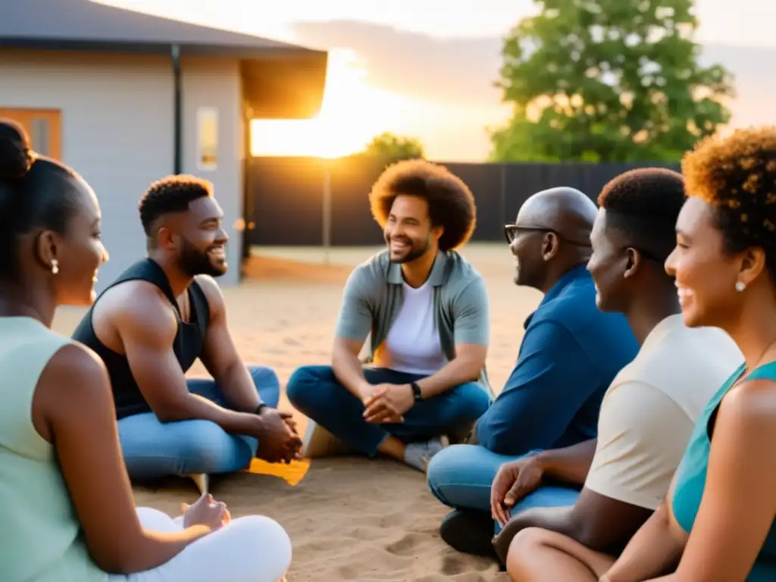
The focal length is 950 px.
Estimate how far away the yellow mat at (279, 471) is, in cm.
459.0
